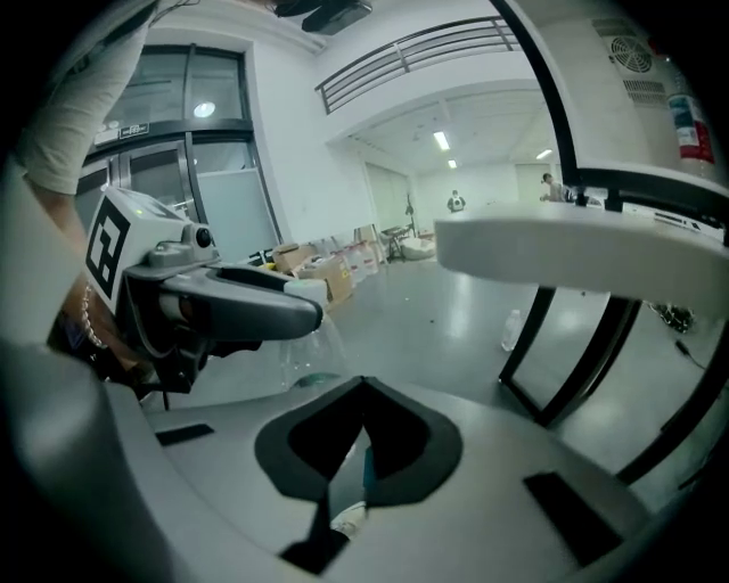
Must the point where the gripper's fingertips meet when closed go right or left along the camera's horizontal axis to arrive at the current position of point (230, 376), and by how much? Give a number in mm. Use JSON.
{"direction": "left", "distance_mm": 933}

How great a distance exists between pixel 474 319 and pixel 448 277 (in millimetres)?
966

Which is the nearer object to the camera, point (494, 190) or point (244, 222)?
point (244, 222)

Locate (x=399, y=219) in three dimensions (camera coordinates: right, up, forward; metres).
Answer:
(1.098, 2.477, 5.341)

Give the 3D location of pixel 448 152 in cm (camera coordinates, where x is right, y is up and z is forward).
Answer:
(244.0, 422.4, 394.0)

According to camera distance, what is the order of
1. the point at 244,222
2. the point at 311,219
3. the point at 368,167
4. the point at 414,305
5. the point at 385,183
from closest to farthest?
the point at 414,305 → the point at 244,222 → the point at 311,219 → the point at 368,167 → the point at 385,183

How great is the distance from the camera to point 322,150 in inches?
95.22

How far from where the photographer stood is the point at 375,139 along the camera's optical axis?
3.069 m

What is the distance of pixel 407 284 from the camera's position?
6.705ft

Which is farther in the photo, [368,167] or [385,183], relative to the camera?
[385,183]

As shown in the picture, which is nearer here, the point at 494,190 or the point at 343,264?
the point at 343,264

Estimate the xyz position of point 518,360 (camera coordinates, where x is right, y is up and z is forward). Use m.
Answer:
(0.587, -0.255, 0.505)

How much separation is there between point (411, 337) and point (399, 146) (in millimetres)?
4778

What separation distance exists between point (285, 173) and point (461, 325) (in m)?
2.722

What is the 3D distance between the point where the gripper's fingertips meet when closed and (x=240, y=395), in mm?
1118

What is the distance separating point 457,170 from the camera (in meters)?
5.079

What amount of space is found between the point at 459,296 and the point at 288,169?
8.825ft

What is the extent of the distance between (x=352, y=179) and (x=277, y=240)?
6.768 feet

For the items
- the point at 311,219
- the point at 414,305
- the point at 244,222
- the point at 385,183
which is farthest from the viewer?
the point at 385,183

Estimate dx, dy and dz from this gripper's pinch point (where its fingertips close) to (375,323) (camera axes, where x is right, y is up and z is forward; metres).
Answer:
(0.083, -0.191, 1.274)

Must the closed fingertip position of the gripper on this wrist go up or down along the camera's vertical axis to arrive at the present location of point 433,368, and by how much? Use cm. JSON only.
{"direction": "down", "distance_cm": 34.2}

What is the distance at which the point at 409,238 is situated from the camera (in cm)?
433.2

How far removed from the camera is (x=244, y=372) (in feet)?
3.165

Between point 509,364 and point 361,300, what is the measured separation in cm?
149.6

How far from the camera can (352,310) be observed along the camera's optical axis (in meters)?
1.704

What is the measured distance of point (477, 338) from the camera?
3.064ft

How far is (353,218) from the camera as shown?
326.9 centimetres
